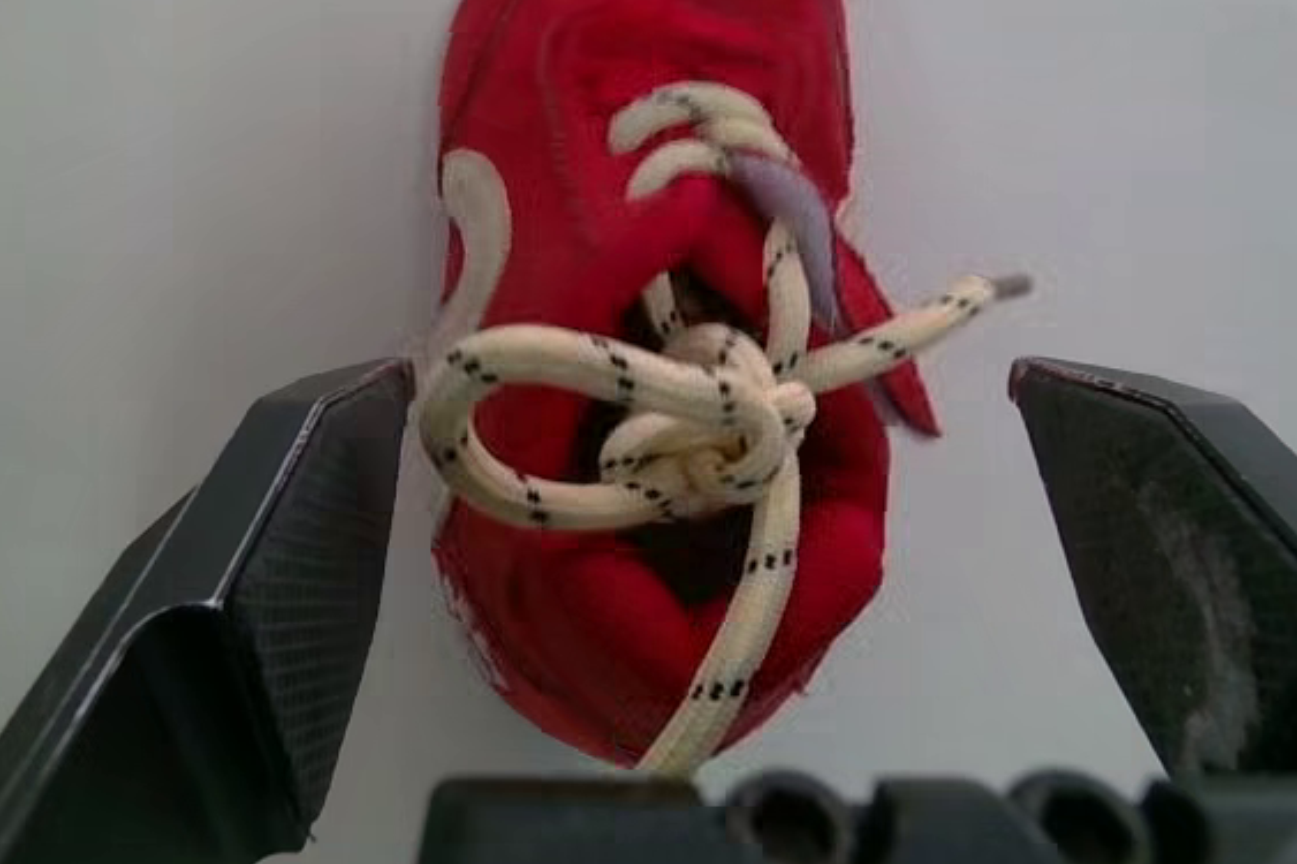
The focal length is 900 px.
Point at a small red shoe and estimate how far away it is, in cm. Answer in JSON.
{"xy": [657, 455], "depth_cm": 8.8}
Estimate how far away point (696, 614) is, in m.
0.093
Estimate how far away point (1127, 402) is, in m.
0.079
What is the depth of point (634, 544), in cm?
9.4
